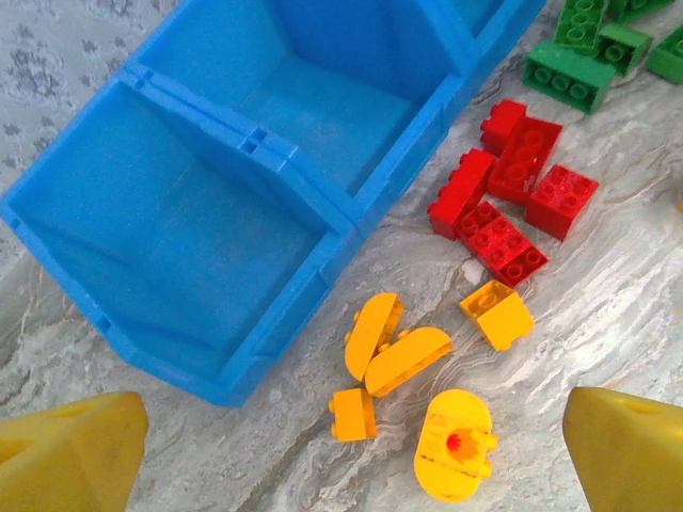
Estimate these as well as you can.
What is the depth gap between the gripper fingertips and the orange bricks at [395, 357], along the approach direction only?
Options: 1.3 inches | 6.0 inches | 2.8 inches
6.0 inches
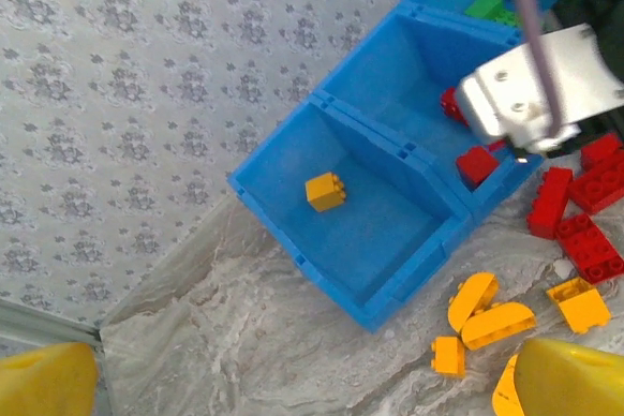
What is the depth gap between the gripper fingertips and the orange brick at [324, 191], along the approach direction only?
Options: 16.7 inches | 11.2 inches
16.7 inches
